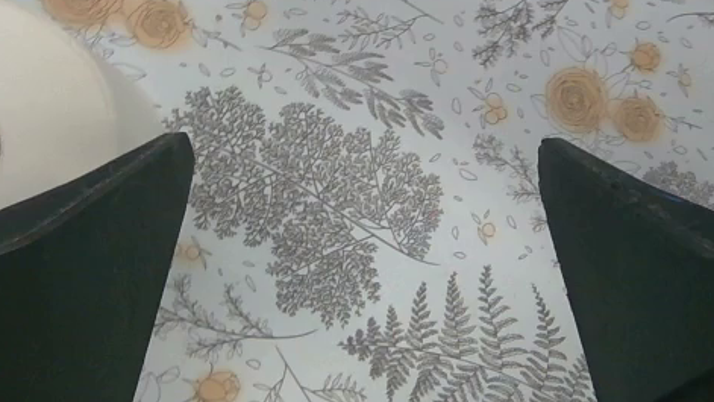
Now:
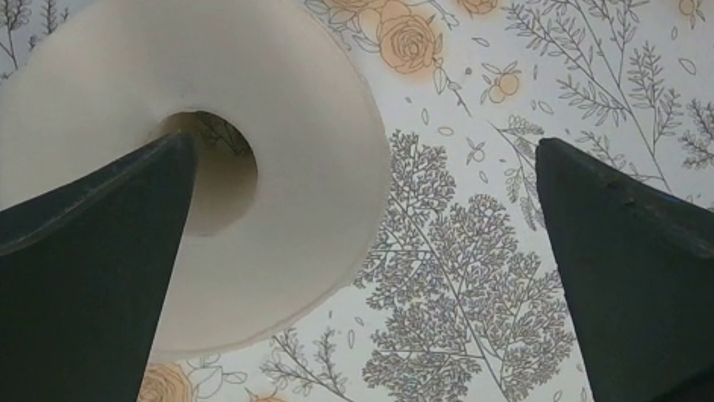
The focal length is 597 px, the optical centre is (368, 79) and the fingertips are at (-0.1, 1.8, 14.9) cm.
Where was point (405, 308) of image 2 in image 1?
[281, 231]
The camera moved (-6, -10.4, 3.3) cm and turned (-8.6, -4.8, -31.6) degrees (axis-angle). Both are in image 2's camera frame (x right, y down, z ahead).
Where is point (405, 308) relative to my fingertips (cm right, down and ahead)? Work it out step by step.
Match in image 1: (281, 231)
Lens distortion: small
Corrected for the turn = (281, 231) rotated by (8.6, 4.8, 31.6) degrees = (290, 89)
Parallax in y = 89 − 308 = -219 px
Pixels from centre = 89 − 79 = 10 px
Depth = (focal length × move down − pixels from centre × move ahead) ÷ parallax = (597 × (-10.4) − 10 × 3.3) ÷ (-219) = (-6208.8 − 33) ÷ (-219) = -6241.8 ÷ (-219) = 28.5 cm
Right of the camera = (x − centre x) × depth ÷ focal length = (405 − 368) × 28.5 ÷ 597 = 1.8 cm
Down from the camera = (y − centre y) × depth ÷ focal length = (308 − 79) × 28.5 ÷ 597 = 10.9 cm
From the fingertips = (right, down, depth) − fingertips = (1.8, 10.9, 28.5) − (-0.1, 1.8, 14.9) = (1.9, 9.1, 13.6) cm
Between the fingers? no
